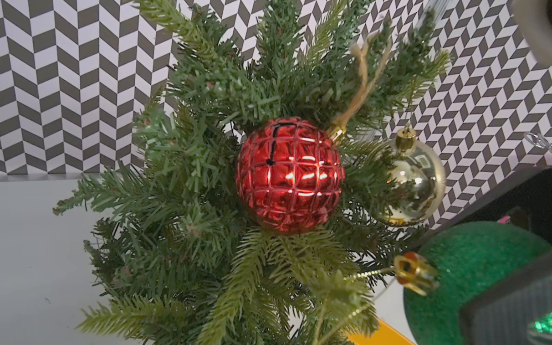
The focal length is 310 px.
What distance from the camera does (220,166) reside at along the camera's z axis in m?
0.17

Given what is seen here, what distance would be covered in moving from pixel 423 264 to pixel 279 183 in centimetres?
6.8

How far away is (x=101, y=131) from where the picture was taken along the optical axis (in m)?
0.52

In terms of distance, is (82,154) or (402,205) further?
(82,154)

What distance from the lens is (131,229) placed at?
195mm

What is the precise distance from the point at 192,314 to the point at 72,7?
41.6 centimetres

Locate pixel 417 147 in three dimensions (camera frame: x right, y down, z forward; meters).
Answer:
(0.091, -0.014, 0.200)

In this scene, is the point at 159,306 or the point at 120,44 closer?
the point at 159,306

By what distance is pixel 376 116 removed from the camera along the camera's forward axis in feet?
0.60

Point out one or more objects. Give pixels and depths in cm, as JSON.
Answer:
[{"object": "glittery green bauble", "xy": [449, 298], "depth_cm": 10.0}, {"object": "red gridded bauble", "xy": [290, 175], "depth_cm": 14.6}, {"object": "small green tree", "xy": [198, 212], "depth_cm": 14.2}]

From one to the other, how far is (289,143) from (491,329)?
0.10m

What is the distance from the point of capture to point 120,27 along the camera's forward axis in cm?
45.0

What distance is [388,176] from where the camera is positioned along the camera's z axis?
191 millimetres

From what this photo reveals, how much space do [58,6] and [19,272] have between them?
31.7cm

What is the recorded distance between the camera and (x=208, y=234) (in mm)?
147

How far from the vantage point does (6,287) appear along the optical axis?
34.6cm

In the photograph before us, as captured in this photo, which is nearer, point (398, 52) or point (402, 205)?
point (398, 52)

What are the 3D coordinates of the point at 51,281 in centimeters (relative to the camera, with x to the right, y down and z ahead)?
(-28.3, 13.0, 37.0)
